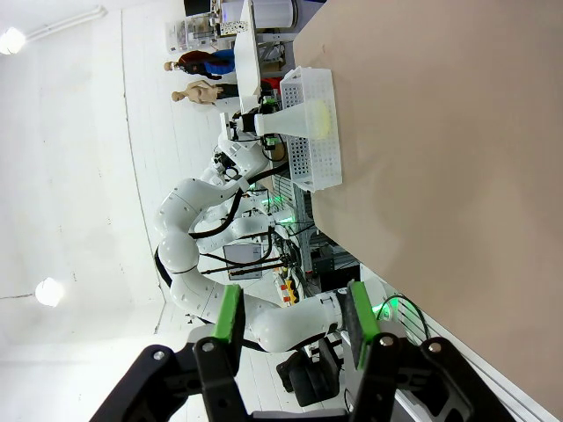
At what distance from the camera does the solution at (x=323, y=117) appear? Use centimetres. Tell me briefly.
The solution at (x=323, y=117) sits 67.7 cm from the camera.

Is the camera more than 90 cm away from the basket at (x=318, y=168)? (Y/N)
N.

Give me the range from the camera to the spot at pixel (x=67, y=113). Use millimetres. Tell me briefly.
Seen from the camera, the spot at pixel (x=67, y=113) lies at a depth of 3772 mm.

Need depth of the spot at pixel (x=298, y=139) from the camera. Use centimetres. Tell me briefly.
The distance between the lens and the spot at pixel (x=298, y=139) is 88.1 cm.

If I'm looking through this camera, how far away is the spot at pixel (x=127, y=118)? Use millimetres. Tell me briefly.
In camera coordinates, the spot at pixel (x=127, y=118) has a depth of 4033 mm.

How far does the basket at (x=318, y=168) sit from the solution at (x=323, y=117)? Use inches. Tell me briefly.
Taking depth into account, the solution at (x=323, y=117) and the basket at (x=318, y=168) are 4.5 in apart.

